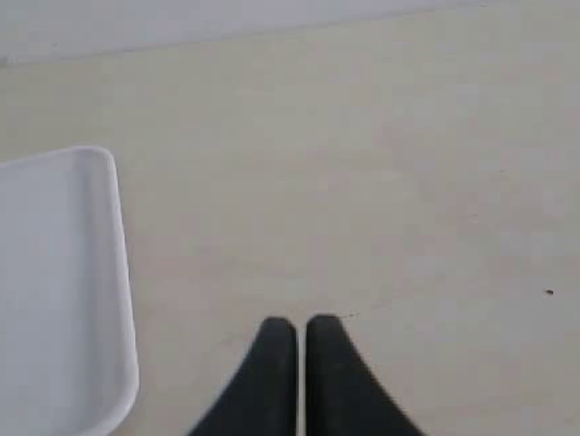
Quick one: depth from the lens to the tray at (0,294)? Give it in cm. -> 38 centimeters
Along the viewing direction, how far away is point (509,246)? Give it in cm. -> 37 centimeters
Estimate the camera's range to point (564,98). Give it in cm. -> 49 centimeters
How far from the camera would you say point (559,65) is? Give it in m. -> 0.53 meters
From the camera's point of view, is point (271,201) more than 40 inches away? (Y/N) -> N
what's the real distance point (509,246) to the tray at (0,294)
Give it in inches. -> 11 inches
